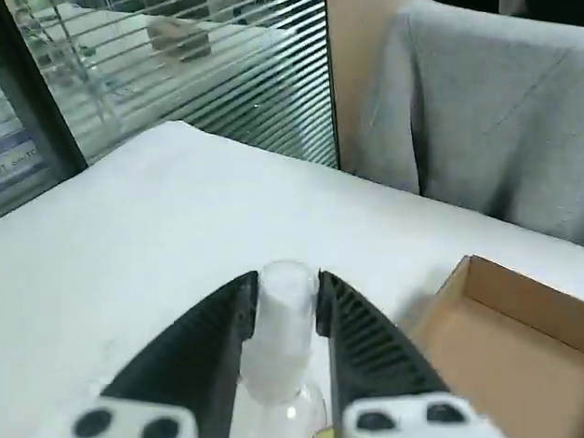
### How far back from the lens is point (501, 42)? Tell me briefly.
The camera is separated from point (501, 42) by 378 millimetres.

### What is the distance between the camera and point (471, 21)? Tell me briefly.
The estimated depth of point (471, 21) from the camera is 400 millimetres.

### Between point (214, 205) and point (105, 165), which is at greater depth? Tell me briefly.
Of point (214, 205) and point (105, 165), the one with the larger depth is point (105, 165).

